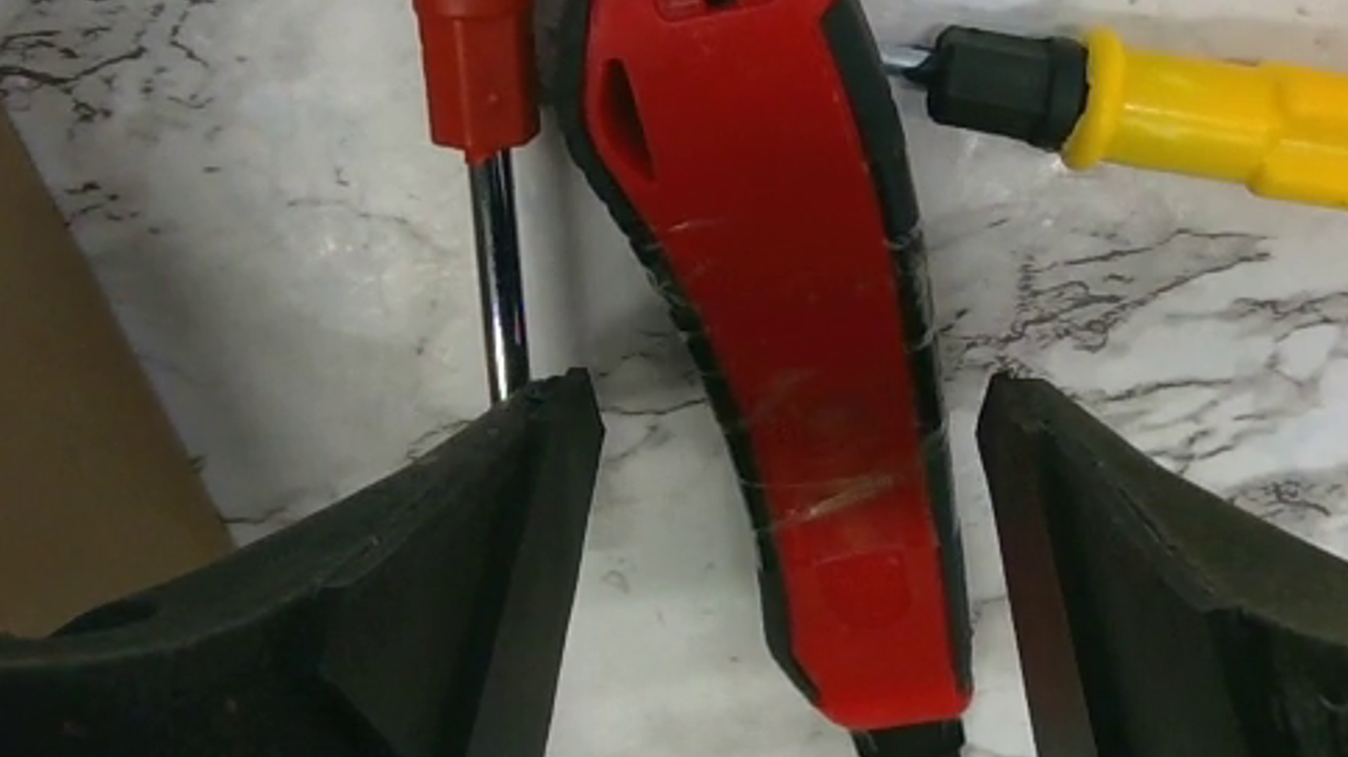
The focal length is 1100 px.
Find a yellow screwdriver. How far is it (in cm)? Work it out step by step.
Location: (1318, 137)
Edge pixels: (1261, 197), (1282, 65)
Size in the image = √((1282 - 1261)² + (197 - 65)²) = 134 px
Actual size ≈ 1.8 cm
Distance from the camera = focal length · actual size / size in the image = 1100 · 1.8 / 134 = 14.8 cm
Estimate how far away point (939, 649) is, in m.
0.169
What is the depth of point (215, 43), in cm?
14.2
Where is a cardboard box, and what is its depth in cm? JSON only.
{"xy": [71, 505], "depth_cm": 13.7}
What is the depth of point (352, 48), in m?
0.144
